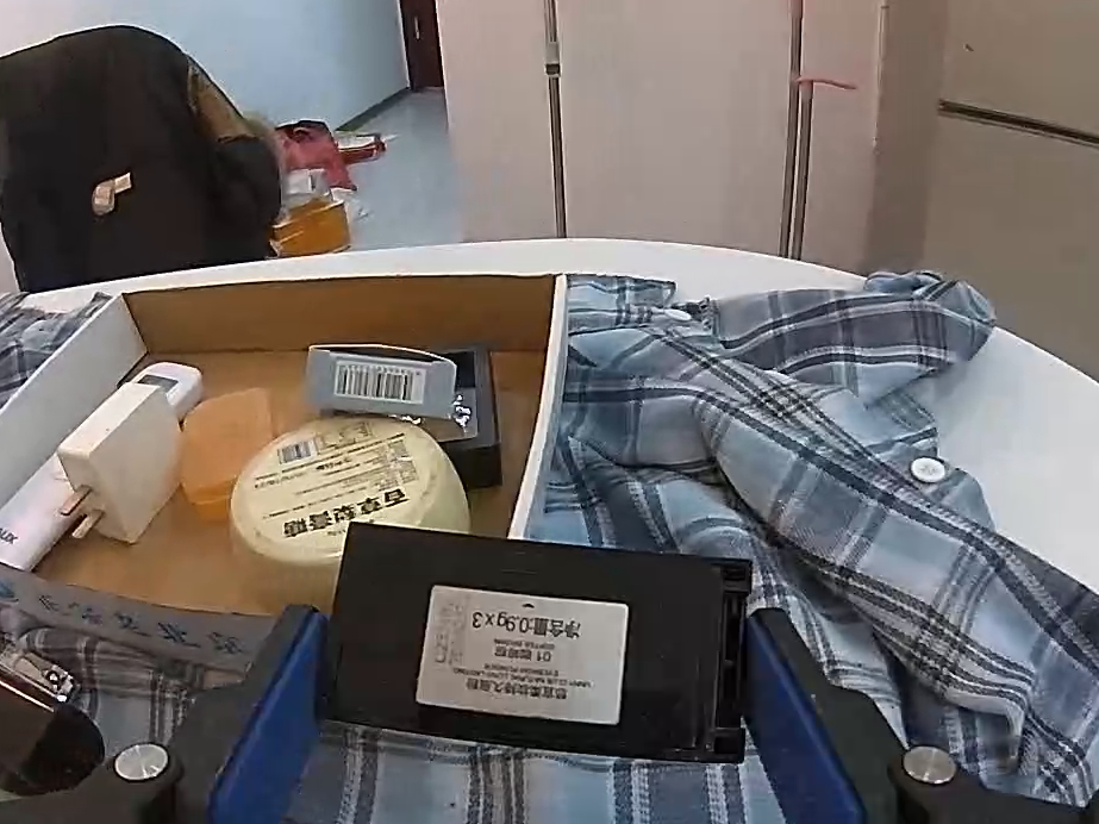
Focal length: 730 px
The white label located at (526, 655) is approximately 2 centimetres in width.
The real-world length of the white label located at (526, 655) comes to approximately 3 centimetres.
